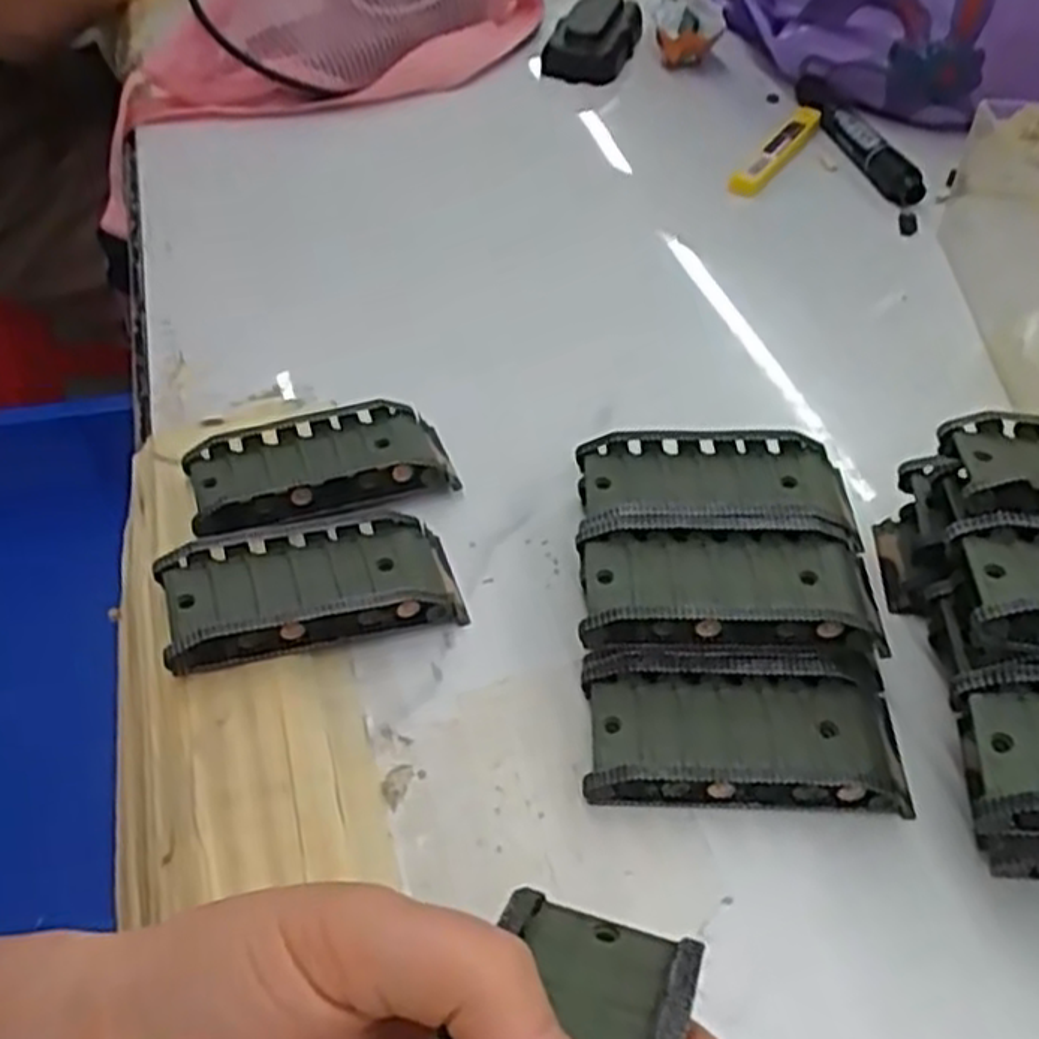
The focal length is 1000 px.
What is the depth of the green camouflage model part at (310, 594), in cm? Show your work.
Edges: (167, 612), (448, 560)
True size ~ 9.7 cm
Size in the image = sqrt((448 - 167)**2 + (612 - 560)**2) = 286 px
Distance from the camera = focal length * true size / size in the image = 1000 * 9.7 / 286 = 33.9 cm
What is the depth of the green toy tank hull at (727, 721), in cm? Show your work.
Edges: (590, 721), (894, 736)
True size ~ 9.4 cm
Size in the image = sqrt((894 - 590)**2 + (736 - 721)**2) = 304 px
Distance from the camera = focal length * true size / size in the image = 1000 * 9.4 / 304 = 30.9 cm
